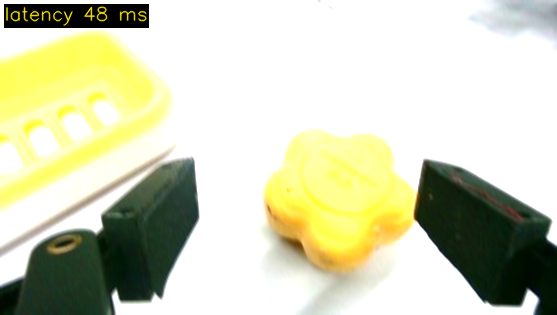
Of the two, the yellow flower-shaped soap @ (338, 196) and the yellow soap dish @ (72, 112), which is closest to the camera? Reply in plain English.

Closer: the yellow flower-shaped soap

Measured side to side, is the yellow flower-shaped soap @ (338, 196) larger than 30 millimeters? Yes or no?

yes

